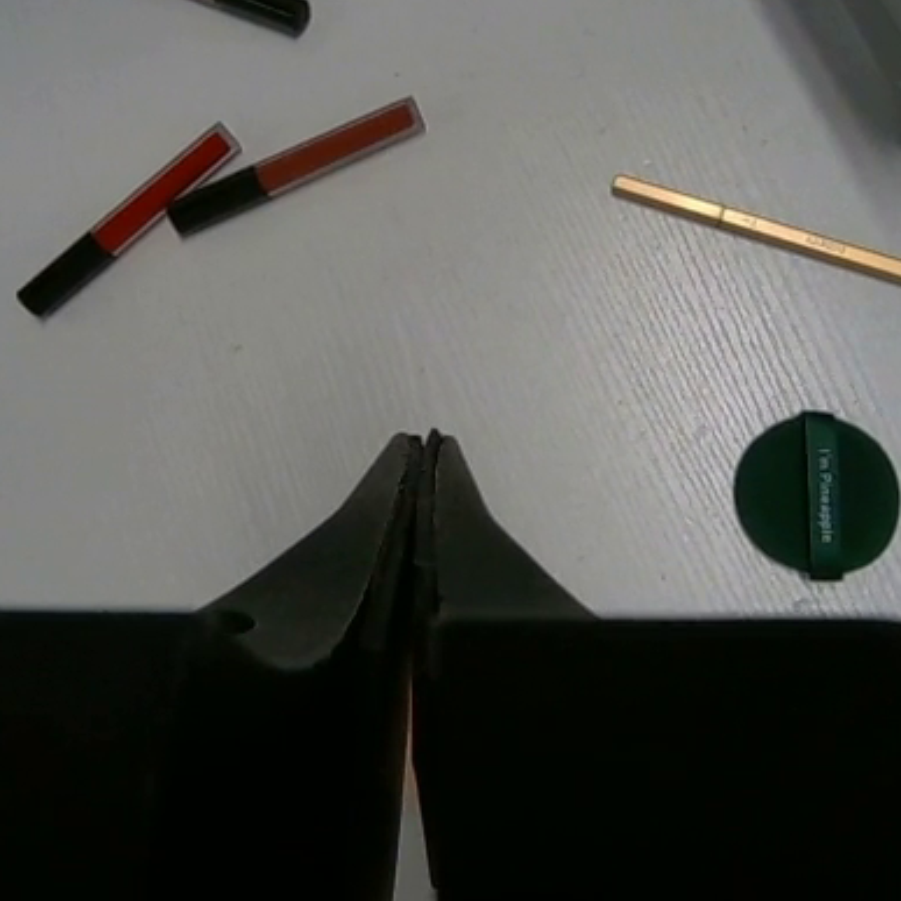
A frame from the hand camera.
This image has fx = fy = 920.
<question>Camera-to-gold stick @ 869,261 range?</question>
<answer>about 31.1 centimeters</answer>
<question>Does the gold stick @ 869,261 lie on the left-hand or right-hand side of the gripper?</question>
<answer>right</answer>
